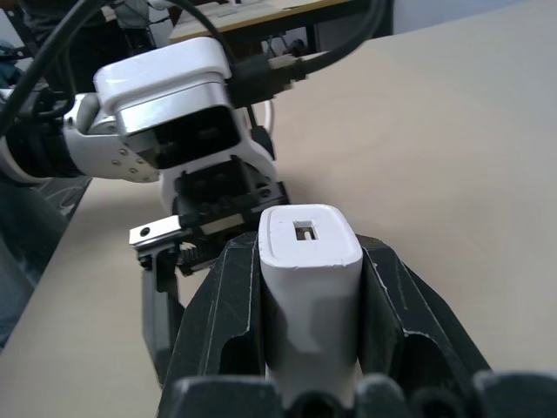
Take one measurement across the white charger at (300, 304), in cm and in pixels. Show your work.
Physical size ~ 2.0 cm
Edge pixels: (265, 305), (358, 304)
Apparent size = sqrt((358 - 265)**2 + (305 - 304)**2) = 93 px
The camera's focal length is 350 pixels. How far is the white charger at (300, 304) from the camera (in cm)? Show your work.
Depth = focal length * physical size / apparent size = 350 * 2.0 / 93 = 7.5 cm
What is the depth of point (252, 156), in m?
0.169
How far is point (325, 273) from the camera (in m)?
0.069
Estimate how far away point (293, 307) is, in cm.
7.1
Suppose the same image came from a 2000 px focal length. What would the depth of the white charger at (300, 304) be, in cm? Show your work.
Depth = focal length * physical size / apparent size = 2000 * 2.0 / 93 = 43.0 cm
